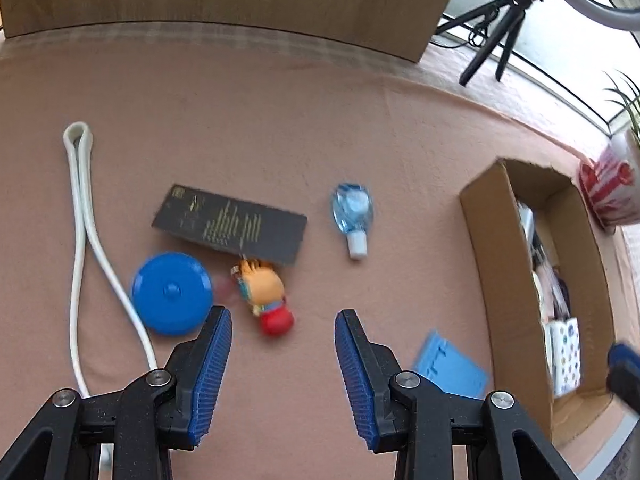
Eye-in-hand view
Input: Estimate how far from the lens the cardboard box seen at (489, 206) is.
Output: I'd estimate 10.4 in.
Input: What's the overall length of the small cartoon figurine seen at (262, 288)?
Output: Roughly 2.2 in at its longest.
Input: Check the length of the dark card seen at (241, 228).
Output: 4.0 in.
